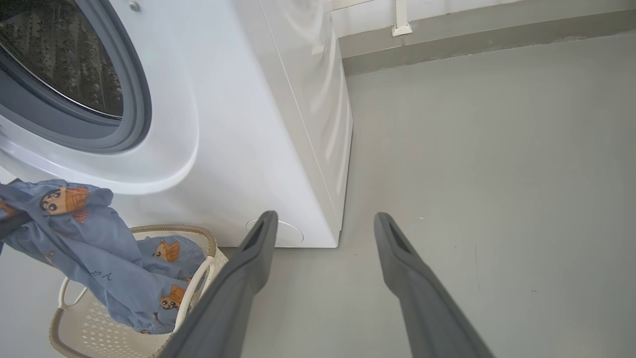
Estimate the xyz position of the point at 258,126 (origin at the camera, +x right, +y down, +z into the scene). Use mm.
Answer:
(-63, -54, 254)

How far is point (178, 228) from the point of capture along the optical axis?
432mm

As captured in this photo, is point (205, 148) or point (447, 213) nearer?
point (205, 148)

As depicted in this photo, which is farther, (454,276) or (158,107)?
(454,276)

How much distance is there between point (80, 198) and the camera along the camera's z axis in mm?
280

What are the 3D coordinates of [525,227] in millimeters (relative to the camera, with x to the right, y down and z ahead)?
(341, 81, 393)

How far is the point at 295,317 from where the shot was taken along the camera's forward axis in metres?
0.41

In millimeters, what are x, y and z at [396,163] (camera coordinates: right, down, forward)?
(180, -35, 565)

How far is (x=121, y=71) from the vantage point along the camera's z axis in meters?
0.25

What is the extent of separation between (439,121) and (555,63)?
0.39m

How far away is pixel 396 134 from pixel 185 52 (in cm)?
52.6

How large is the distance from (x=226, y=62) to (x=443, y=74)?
74.8cm

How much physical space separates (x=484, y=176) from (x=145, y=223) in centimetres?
68.1

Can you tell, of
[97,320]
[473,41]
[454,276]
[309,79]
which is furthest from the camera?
[473,41]

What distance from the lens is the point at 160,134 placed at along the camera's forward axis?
311 millimetres

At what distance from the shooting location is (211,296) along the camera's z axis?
6.2 centimetres

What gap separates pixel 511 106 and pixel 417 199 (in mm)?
361

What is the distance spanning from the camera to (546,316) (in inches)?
12.24

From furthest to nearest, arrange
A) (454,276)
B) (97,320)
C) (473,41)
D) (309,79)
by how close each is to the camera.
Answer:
(473,41), (97,320), (454,276), (309,79)

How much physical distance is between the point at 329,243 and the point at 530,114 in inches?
21.82

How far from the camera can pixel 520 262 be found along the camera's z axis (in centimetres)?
36.2

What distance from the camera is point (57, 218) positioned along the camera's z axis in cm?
26.4
